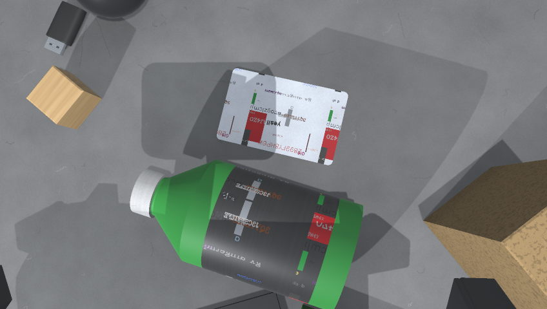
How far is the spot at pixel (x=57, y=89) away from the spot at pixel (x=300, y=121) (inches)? 7
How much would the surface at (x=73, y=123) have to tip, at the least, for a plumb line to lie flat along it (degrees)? 0
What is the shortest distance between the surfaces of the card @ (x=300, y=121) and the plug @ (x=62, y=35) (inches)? 5
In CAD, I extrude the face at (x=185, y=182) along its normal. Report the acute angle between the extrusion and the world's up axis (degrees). 50
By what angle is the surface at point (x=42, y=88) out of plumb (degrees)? 90
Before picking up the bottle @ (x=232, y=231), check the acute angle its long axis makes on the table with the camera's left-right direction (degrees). 17
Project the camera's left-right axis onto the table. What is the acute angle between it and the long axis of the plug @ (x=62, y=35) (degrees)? 66
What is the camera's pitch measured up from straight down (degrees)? 7
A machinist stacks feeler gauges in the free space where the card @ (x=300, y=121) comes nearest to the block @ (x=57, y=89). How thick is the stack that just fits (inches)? 4
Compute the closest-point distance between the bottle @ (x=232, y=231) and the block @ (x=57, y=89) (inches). 3
